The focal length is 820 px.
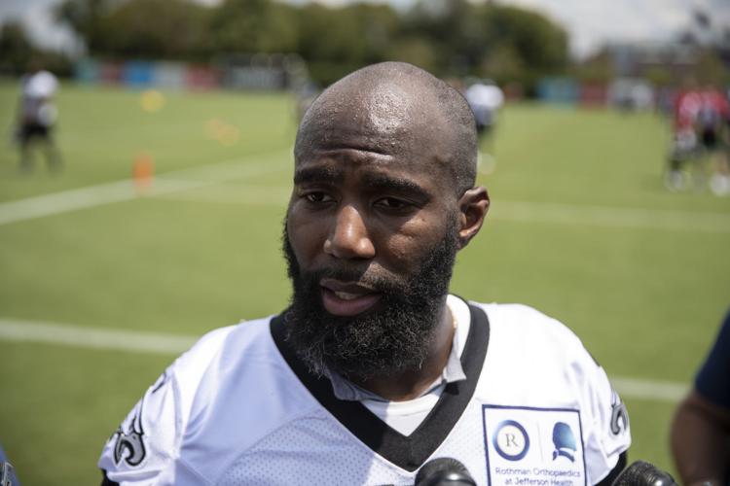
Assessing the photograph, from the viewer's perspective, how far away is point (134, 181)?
47.3ft

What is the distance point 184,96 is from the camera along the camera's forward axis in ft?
150

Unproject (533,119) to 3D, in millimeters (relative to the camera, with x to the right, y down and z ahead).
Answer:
(8180, -6011, 39688)

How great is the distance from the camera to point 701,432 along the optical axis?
255 centimetres

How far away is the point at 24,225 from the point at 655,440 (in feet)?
27.1

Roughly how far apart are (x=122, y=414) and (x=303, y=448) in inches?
136

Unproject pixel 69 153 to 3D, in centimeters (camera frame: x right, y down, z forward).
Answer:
(-666, -203, 1848)

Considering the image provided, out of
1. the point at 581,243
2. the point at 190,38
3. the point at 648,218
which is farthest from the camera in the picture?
the point at 190,38

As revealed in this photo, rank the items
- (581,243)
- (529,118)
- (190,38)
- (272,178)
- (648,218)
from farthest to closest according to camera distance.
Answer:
(190,38), (529,118), (272,178), (648,218), (581,243)

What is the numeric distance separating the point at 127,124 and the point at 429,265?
84.0ft

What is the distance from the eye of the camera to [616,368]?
5906mm

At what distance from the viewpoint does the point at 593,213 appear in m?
12.7

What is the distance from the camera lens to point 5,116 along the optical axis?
2670 centimetres

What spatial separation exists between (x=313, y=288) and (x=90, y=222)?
9.50 meters

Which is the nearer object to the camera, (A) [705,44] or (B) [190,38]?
(A) [705,44]

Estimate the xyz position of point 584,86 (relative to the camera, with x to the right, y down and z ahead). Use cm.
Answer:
(1637, -1173, 6112)

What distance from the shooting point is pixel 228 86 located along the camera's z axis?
2418 inches

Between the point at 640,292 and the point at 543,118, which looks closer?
the point at 640,292

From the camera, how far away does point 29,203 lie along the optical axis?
1186cm

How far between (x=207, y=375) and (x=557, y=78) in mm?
66265

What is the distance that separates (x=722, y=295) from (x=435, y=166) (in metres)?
7.11

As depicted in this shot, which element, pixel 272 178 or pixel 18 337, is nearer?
pixel 18 337

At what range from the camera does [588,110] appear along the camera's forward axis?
54281 mm
